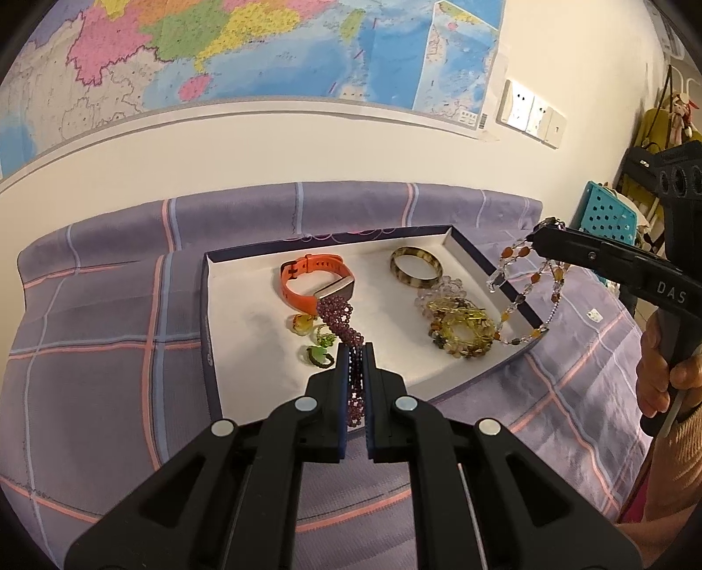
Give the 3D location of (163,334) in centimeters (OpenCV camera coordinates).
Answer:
(-16.0, 4.3, 18.5)

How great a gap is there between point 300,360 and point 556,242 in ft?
0.64

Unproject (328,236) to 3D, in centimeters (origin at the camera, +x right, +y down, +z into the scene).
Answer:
(-2.5, -4.8, 27.2)

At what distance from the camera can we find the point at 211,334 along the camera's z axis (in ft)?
0.65

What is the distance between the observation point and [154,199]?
25.8 centimetres

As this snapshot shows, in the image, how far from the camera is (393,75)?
0.866 ft

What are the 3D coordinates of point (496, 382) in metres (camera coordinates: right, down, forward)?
(0.129, 0.089, 0.207)

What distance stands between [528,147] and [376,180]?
14.24 inches

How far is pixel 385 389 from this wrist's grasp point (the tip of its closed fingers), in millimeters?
44

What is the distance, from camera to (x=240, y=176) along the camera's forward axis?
0.29 metres

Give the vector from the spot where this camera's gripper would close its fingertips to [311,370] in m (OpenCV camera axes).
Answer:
(-0.031, 0.030, 0.063)

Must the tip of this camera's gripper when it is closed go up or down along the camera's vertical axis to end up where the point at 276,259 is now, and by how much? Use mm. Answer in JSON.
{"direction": "up", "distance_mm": 58}

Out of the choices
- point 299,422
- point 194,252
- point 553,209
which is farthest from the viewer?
point 553,209

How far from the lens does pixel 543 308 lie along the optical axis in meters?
0.29

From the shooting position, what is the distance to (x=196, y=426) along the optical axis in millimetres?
142

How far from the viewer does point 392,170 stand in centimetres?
36.7

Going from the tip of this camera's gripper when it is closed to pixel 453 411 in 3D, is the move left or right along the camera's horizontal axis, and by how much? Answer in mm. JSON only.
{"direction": "right", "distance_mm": 79}

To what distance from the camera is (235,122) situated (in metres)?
0.25

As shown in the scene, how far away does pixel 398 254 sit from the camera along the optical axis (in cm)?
30.9

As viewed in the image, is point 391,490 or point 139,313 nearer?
point 391,490

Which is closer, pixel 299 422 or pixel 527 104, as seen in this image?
pixel 299 422

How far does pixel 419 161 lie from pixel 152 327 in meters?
0.40

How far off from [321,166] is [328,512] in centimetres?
35.9

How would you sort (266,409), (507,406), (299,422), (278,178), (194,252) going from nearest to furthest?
(299,422) < (266,409) < (507,406) < (194,252) < (278,178)

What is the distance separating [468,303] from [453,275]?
61 millimetres

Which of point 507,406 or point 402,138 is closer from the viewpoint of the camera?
point 507,406

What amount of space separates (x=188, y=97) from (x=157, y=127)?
0.161 ft
